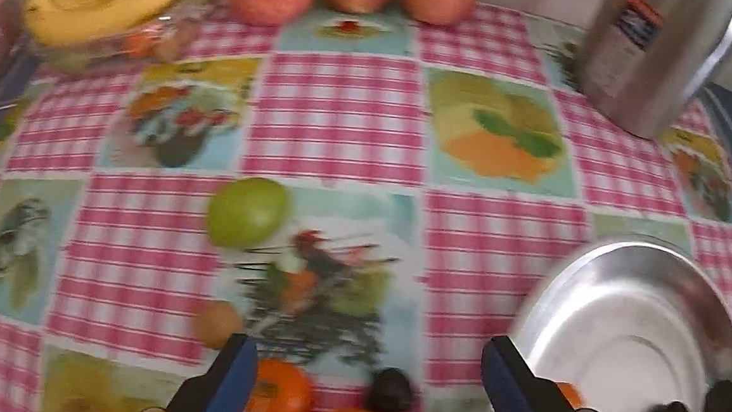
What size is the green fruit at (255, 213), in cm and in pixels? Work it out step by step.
Actual size ≈ 4.6 cm
Edges: (206, 213), (287, 213)
Size in the image = 287 - 206 = 81 px
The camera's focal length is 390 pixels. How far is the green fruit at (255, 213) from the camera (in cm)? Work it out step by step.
Depth = focal length * actual size / size in the image = 390 * 4.6 / 81 = 22.1 cm
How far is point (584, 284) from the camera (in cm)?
21.6
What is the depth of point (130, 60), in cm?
29.0
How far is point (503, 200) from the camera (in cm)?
25.3
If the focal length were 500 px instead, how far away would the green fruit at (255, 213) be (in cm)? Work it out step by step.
Depth = focal length * actual size / size in the image = 500 * 4.6 / 81 = 28.4 cm
